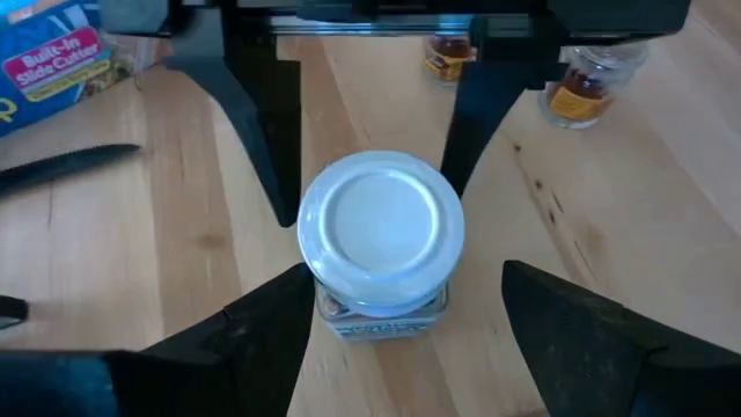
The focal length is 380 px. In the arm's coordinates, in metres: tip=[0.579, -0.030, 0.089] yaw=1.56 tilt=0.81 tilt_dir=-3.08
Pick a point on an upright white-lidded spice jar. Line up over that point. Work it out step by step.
Upright white-lidded spice jar: pixel (382, 236)
Going straight down, the gripper lands at: (407, 277)
Offset right in the image ≈ -0.007 m
Offset up in the image ≈ 0.006 m
Image right, in the arm's axes = (cos(yaw), sin(yaw)) = (cos(1.56), sin(1.56)) = (0.011, 1.000)
Image up, in the arm's axes = (-sin(yaw), cos(yaw)) = (-1.000, 0.011)
Move = offset right · image right + offset up · image up = -0.007 · (0.011, 1.000) + 0.006 · (-1.000, 0.011) = (-0.006, -0.007) m
Target = tip + move = (0.579, -0.030) + (-0.006, -0.007) = (0.573, -0.037) m
Length of the move = √((-0.006)² + (-0.007)²) = 0.009 m
Lined up before moving (within 0.02 m)? 0.009 < 0.02, so yes
